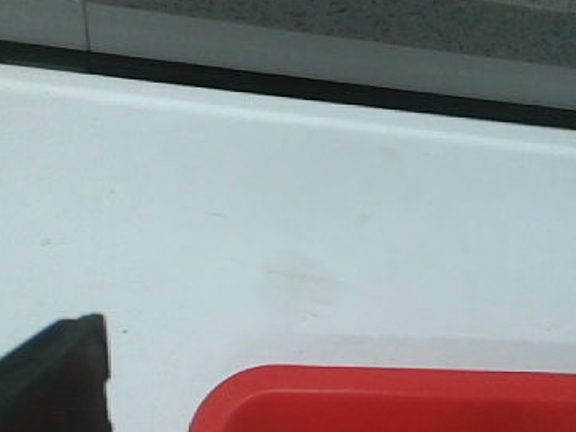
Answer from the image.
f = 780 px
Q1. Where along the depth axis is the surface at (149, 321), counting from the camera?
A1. 38.2 cm.

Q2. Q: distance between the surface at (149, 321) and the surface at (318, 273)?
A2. 8.8 cm.

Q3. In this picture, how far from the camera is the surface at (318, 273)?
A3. 41.0 cm.

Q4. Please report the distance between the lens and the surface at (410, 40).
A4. 43.6 cm.

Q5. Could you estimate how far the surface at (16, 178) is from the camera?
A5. 42.0 cm.

